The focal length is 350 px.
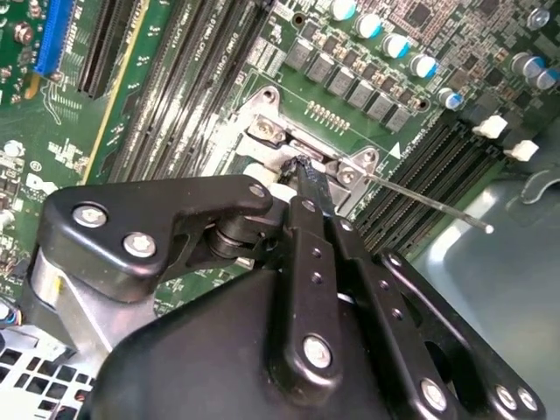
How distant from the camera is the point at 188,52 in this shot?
14.3 cm

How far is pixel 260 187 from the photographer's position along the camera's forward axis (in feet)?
0.400

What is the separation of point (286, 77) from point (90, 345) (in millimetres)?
123

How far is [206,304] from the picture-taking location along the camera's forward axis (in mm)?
72

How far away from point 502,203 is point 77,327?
18.6 centimetres

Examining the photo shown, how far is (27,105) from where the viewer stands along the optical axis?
0.508 feet

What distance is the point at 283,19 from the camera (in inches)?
5.42

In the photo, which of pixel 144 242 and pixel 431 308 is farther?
pixel 431 308

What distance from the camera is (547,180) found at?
150 millimetres

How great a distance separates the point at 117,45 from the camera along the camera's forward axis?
14.0 centimetres

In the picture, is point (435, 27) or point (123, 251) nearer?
point (123, 251)

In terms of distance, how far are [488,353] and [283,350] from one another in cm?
7.0

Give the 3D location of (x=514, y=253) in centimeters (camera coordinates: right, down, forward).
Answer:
(10.6, 2.1, 15.4)

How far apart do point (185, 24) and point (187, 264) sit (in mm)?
96

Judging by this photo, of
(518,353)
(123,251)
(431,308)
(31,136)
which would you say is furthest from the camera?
(31,136)

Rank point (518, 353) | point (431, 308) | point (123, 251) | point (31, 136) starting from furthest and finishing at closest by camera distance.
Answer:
1. point (31, 136)
2. point (518, 353)
3. point (431, 308)
4. point (123, 251)

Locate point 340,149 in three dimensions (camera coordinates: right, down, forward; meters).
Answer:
(0.030, -0.028, 0.167)

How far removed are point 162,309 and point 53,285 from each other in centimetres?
15.9

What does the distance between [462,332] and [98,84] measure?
16.0 cm

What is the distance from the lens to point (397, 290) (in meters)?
0.099

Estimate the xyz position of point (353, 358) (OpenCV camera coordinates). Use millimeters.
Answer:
(16, 34, 77)

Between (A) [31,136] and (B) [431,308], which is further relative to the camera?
(A) [31,136]

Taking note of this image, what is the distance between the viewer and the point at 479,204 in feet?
0.595
